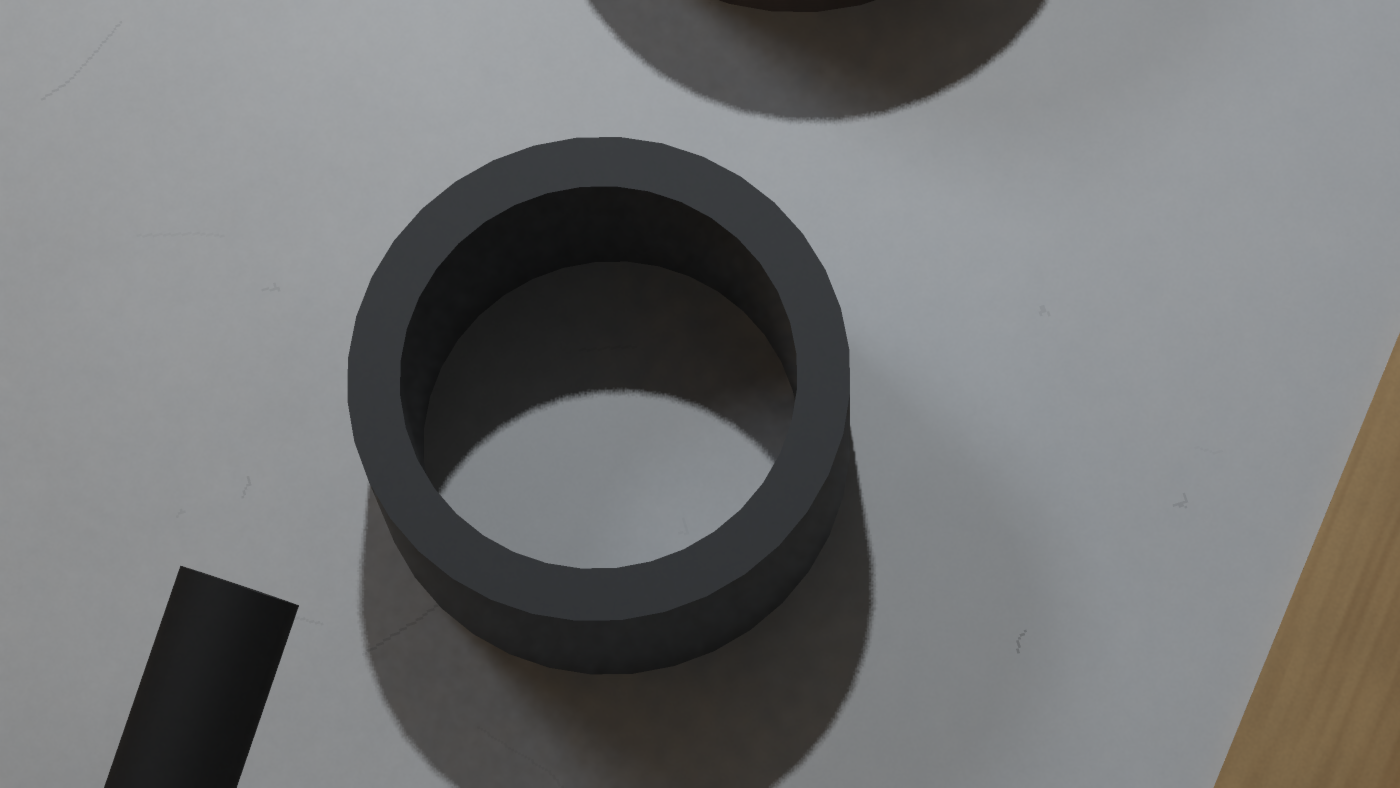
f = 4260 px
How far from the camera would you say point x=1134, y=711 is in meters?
0.840 m
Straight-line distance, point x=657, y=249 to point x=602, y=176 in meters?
0.038 m
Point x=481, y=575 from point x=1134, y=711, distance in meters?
0.135 m
